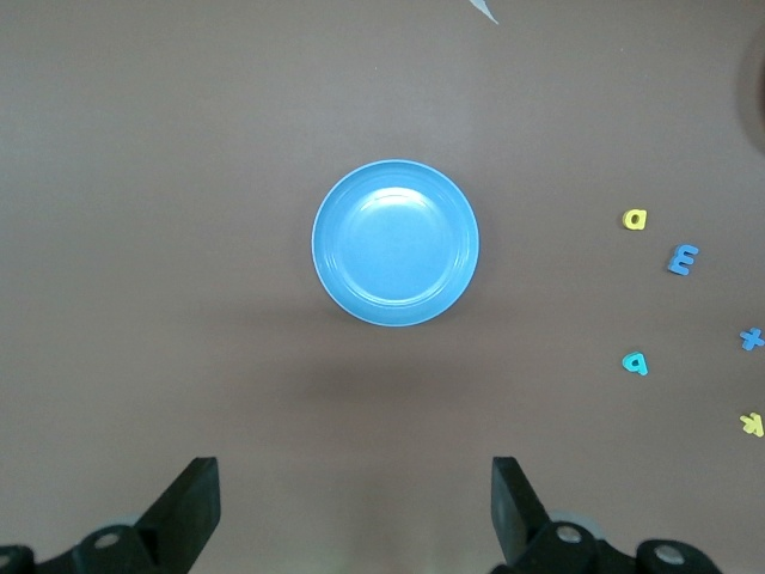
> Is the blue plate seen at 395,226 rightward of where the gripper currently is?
Yes
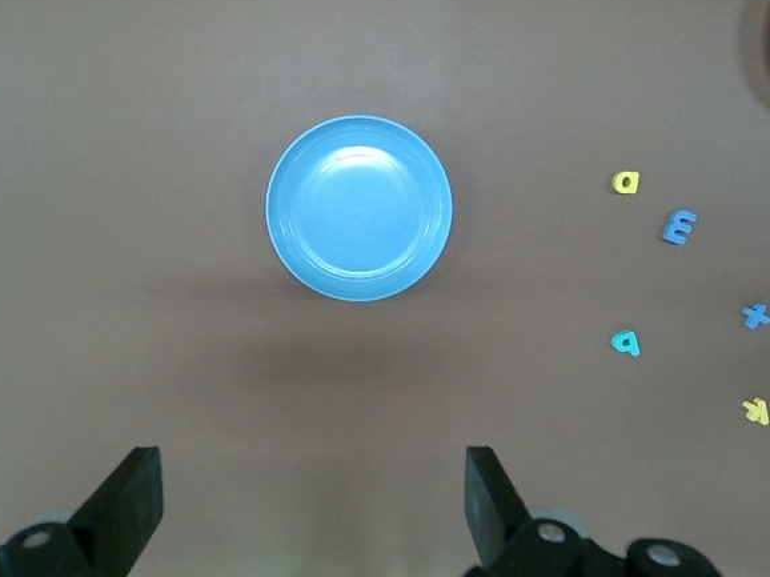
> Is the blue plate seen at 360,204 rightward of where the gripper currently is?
Yes
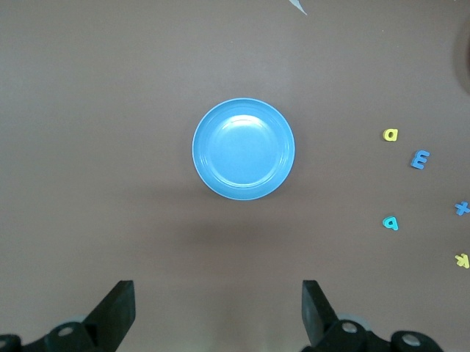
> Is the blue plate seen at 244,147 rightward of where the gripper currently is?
Yes
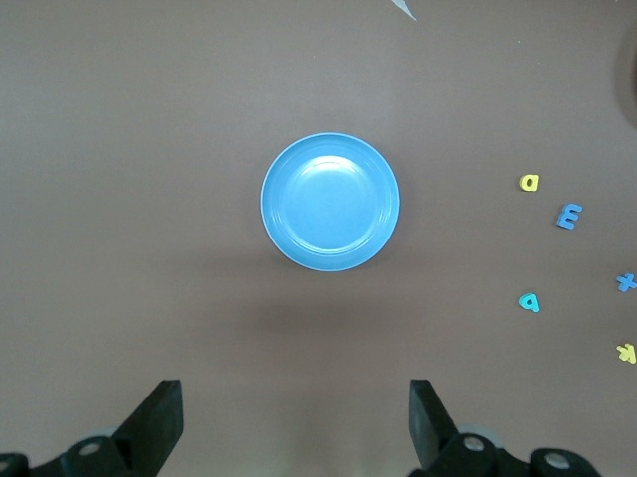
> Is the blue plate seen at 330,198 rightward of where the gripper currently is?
Yes
